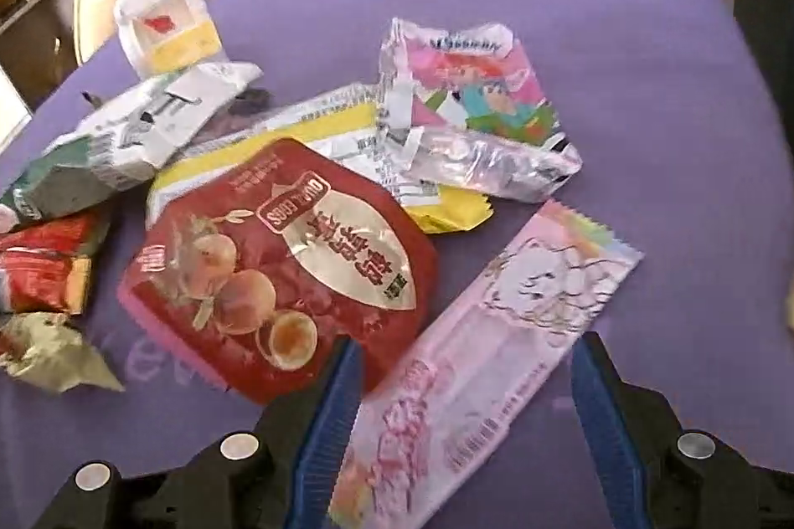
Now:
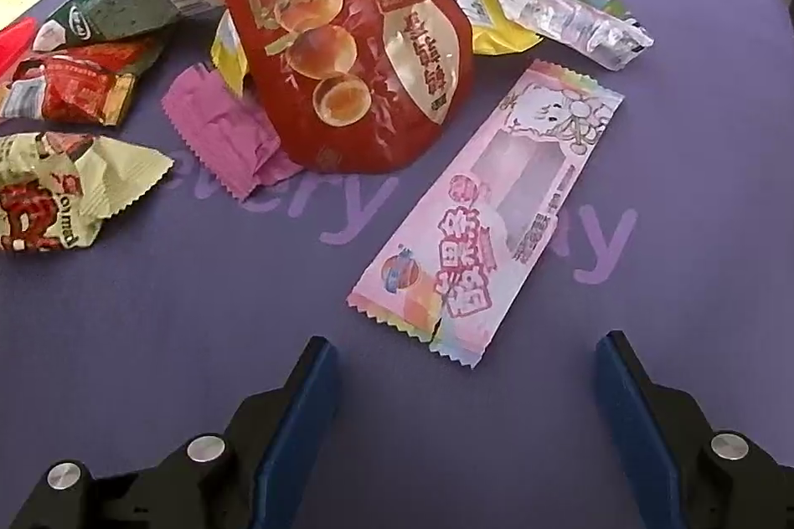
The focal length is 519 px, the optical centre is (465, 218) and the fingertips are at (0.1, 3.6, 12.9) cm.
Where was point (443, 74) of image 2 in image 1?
[382, 256]
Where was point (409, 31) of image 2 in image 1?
[320, 234]
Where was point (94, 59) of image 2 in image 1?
[48, 243]
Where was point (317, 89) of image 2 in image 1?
[258, 340]
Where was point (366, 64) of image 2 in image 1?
[289, 291]
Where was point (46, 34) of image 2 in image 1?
out of view
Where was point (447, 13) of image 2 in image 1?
[356, 193]
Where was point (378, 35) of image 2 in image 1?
[287, 256]
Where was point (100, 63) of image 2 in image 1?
[54, 247]
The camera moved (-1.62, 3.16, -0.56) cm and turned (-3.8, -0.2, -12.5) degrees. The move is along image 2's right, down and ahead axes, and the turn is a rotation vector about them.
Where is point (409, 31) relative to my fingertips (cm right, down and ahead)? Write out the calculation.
Match in image 1: (320, 234)
Lens distortion: too large to triangulate
Depth by eye ≈ 15.1 cm
Right of the camera ≈ -1.7 cm
Down from the camera ≈ -5.7 cm
Offset = (right, down, depth) - fingertips = (-1.7, -5.7, 15.1) - (0.1, 3.6, 12.9) = (-1.8, -9.3, 2.2) cm
Between the fingers? no
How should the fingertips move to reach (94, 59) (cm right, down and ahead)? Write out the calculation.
Match in image 1: (48, 243)
Lens distortion: too large to triangulate
Depth by eye ≈ 18.4 cm
Right of the camera ≈ -17.0 cm
Down from the camera ≈ -7.3 cm
Offset = (right, down, depth) - fingertips = (-17.0, -7.3, 18.4) - (0.1, 3.6, 12.9) = (-17.1, -10.9, 5.5) cm
Between the fingers? no
